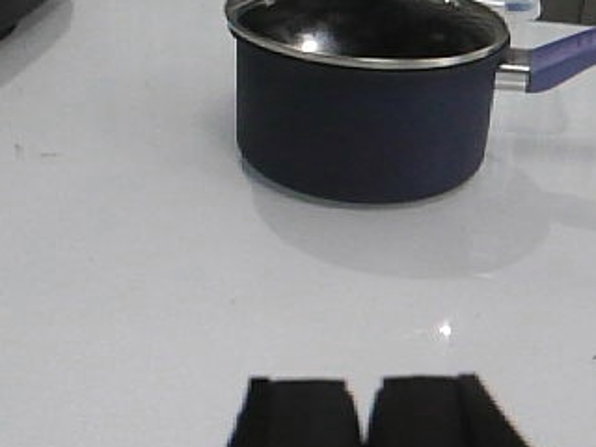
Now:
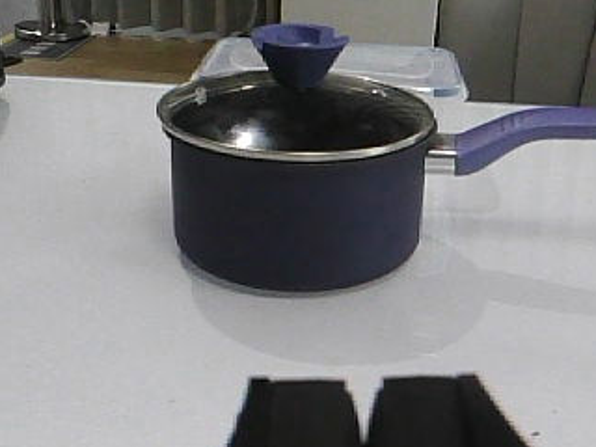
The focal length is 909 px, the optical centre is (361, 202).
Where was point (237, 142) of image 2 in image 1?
[304, 45]
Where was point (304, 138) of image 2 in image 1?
[373, 45]
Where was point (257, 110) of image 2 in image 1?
[327, 14]
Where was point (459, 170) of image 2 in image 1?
[530, 87]
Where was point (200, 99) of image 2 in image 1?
[268, 1]
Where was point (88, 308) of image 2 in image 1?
[149, 207]
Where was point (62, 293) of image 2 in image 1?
[124, 191]
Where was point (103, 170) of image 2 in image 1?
[165, 73]
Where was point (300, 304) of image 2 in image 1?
[360, 215]
